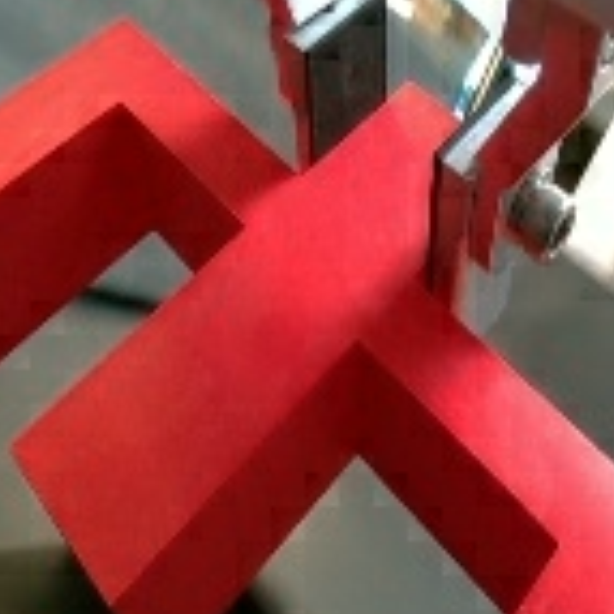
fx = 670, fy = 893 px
Prompt: Compute the norm of the vector from the spot at [264, 307] to the spot at [113, 195]. Report lengths in millimeters.
Response: Around 54 millimetres

Prompt: I'd like to know which is nearer the camera: the spot at [431, 564] or the spot at [315, 221].
Response: The spot at [315, 221]

Prompt: From the camera, how far is the spot at [611, 500]? Report lengths in millimeters.
Response: Around 101 millimetres

Prompt: Which is more close to camera, the spot at [113, 195] or the spot at [384, 375]?
Response: The spot at [384, 375]

Prompt: Is it more than 60 millimetres from the camera to the spot at [126, 397]? (Y/N)
Response: Y

Prompt: For this image, determine the depth of the spot at [264, 307]. Report lengths in millimeters.
Response: Around 124 millimetres

Prompt: What's the length of the vector from the spot at [315, 221] to the spot at [611, 500]? Report lengths in millimeters.
Response: Around 67 millimetres

